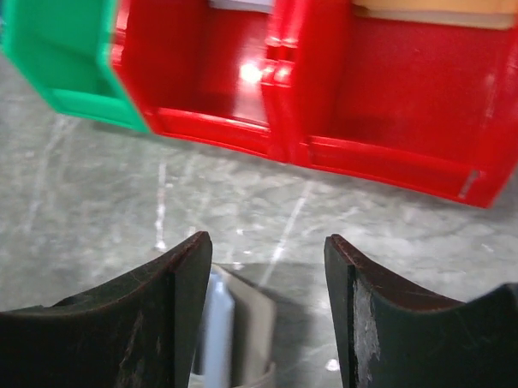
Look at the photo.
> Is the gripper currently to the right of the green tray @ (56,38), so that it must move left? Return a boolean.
true
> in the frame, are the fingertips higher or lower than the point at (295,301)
higher
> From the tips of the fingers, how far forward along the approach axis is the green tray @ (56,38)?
~0.194 m
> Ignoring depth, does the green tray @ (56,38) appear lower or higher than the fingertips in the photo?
higher
